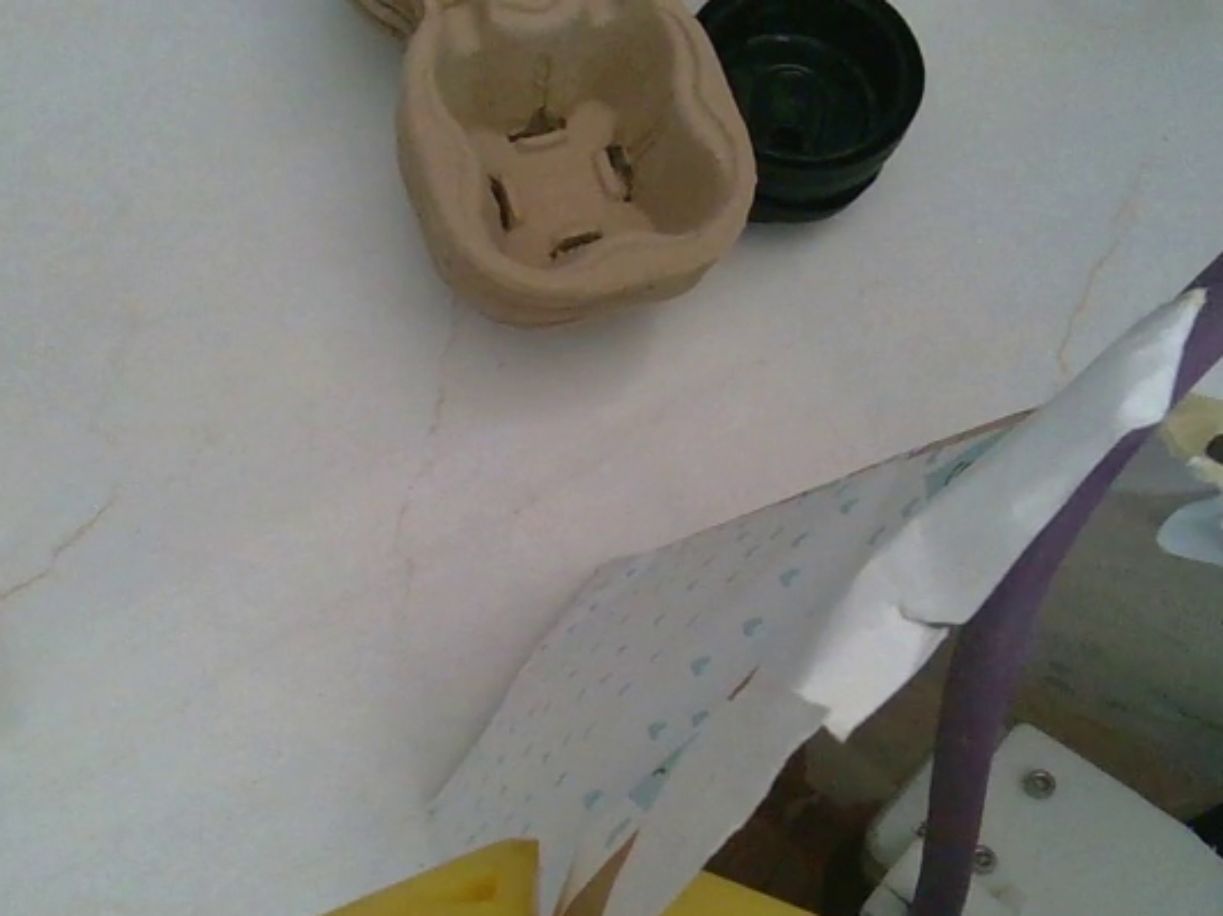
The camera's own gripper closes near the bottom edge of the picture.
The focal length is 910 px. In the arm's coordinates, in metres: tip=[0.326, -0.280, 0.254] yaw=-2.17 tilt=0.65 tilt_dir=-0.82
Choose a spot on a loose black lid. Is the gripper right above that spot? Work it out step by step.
Loose black lid: at (813, 92)
Going straight down, the gripper lands at: (453, 768)
Offset right in the image ≈ 0.136 m
Offset up in the image ≈ 0.255 m
Image right, in the arm's axes = (cos(yaw), sin(yaw)) = (cos(-2.17), sin(-2.17)) = (-0.564, -0.826)
Image up, in the arm's axes = (-sin(yaw), cos(yaw)) = (0.826, -0.564)
Move = offset right × image right + offset up × image up = 0.136 × (-0.564, -0.826) + 0.255 × (0.826, -0.564) = (0.134, -0.256) m
Goal = tip + move = (0.326, -0.280) + (0.134, -0.256) = (0.460, -0.536) m
Length of the move = √(0.134² + (-0.256)²) = 0.289 m
Lined up (within 0.02 m)? 0.289 ≥ 0.02, so no
